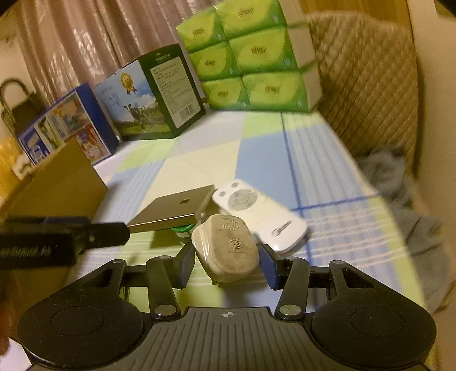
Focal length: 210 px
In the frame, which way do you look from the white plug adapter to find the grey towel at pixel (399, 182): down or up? up
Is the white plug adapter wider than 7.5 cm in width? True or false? False.
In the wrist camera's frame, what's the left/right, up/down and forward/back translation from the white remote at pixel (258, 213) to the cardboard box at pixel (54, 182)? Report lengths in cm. 29.5 to the left, 3.7 up, 4.4 forward
